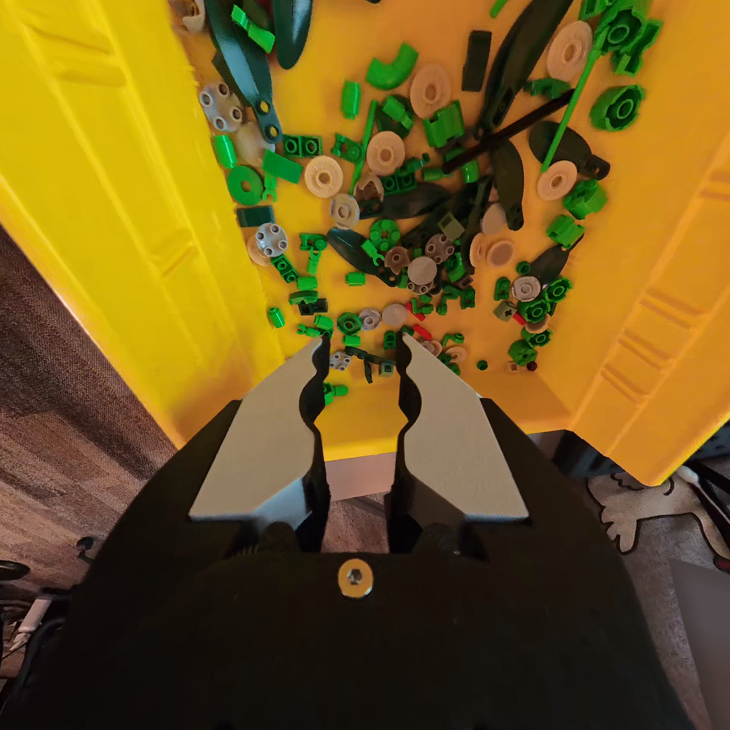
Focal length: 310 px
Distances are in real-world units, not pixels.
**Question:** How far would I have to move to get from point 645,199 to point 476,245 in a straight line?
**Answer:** Somewhere around 7.2 centimetres.

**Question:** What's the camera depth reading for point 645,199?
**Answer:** I'd estimate 13.8 centimetres.

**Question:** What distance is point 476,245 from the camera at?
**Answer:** The depth is 16.3 centimetres.

